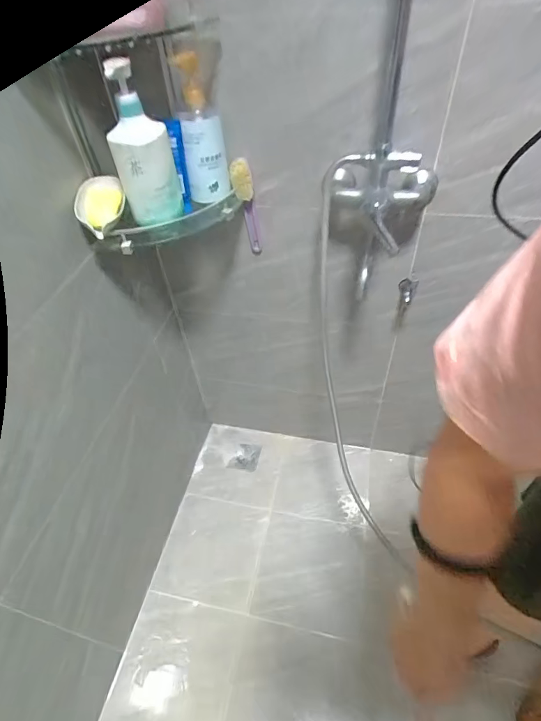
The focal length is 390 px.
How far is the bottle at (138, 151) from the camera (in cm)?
59.9
